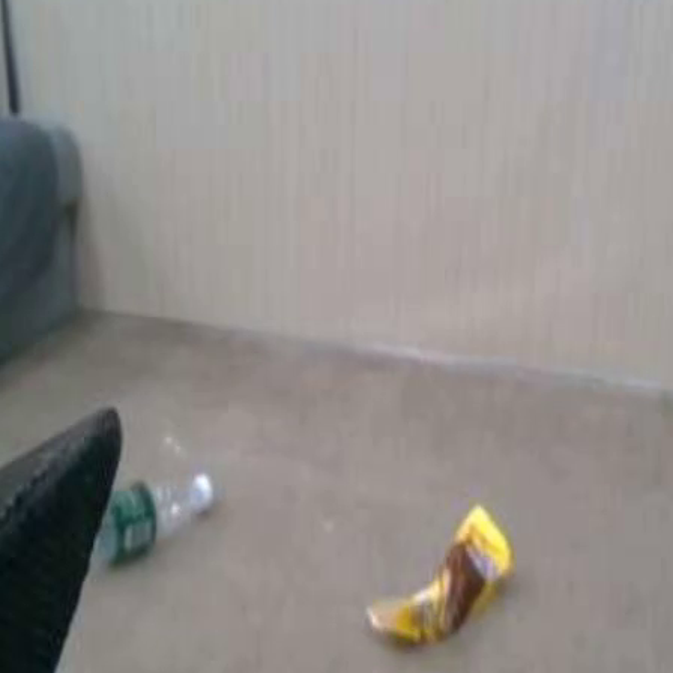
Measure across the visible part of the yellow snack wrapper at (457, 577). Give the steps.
Real span ~ 16.5 cm
Opposite edges: (392, 638), (502, 535)
Span in the image = sqrt((502 - 392)**2 + (638 - 535)**2) = 151 px
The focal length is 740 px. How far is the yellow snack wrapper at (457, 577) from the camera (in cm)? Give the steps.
Depth = focal length * real span / span in the image = 740 * 16.5 / 151 = 80.9 cm
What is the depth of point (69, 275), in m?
1.570
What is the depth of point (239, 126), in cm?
143.7
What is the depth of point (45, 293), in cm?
148.0
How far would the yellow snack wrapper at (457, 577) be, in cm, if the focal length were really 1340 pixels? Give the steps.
Depth = focal length * real span / span in the image = 1340 * 16.5 / 151 = 146.4 cm
